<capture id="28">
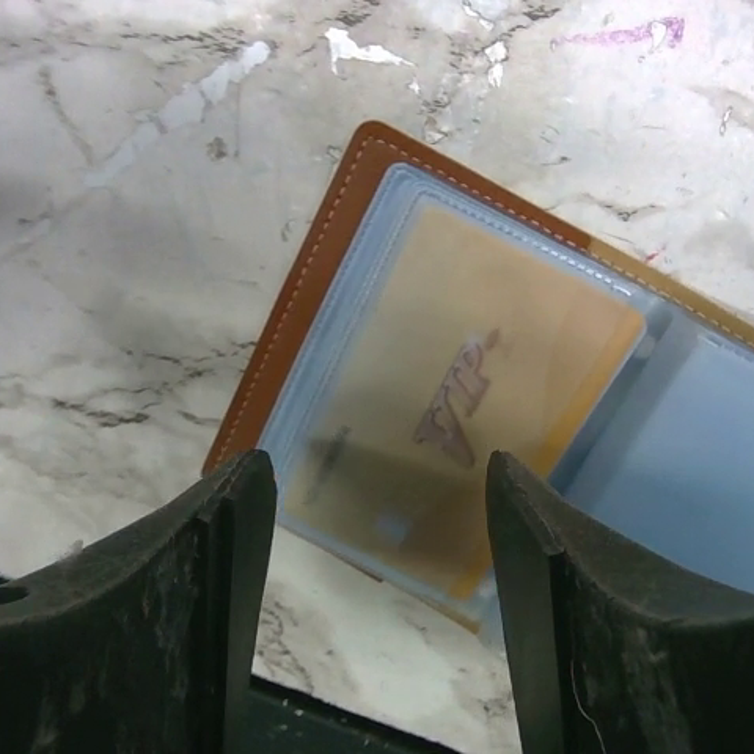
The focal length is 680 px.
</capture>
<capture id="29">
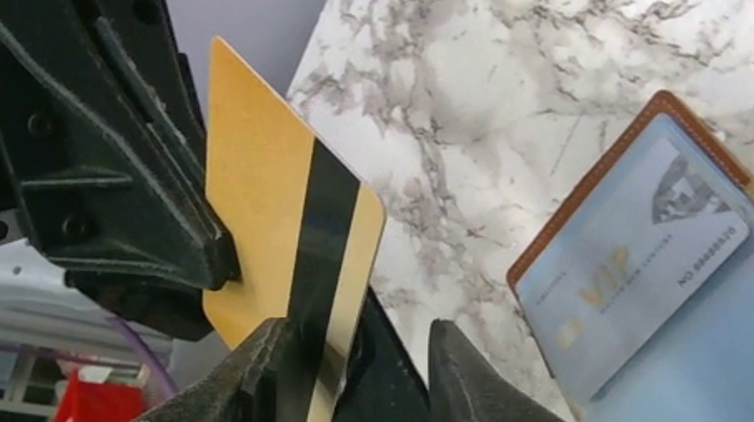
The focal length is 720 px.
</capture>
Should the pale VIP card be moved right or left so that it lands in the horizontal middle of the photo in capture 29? left
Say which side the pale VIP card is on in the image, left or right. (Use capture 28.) right
